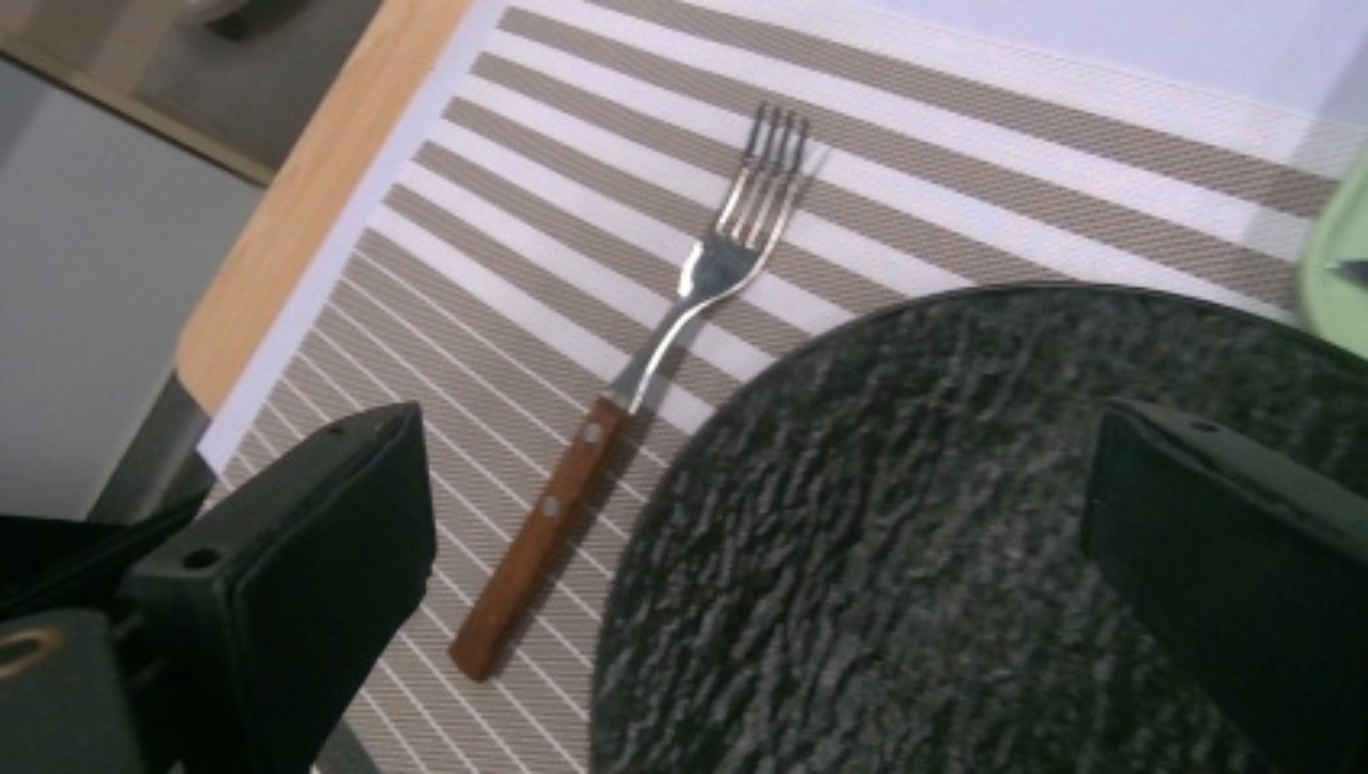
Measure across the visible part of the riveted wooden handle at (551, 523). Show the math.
True span ≈ 9.7 cm
Opposite edges: (465, 670), (621, 407)
Span in the image = √((621 - 465)² + (670 - 407)²) = 306 px
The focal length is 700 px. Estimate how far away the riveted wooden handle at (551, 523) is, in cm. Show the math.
Distance = focal length · true span / span in the image = 700 · 9.7 / 306 = 22.2 cm
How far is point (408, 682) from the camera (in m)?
0.237
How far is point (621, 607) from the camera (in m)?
0.188
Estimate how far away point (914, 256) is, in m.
0.203
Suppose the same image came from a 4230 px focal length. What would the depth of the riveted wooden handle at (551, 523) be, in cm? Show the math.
Distance = focal length · true span / span in the image = 4230 · 9.7 / 306 = 134.1 cm
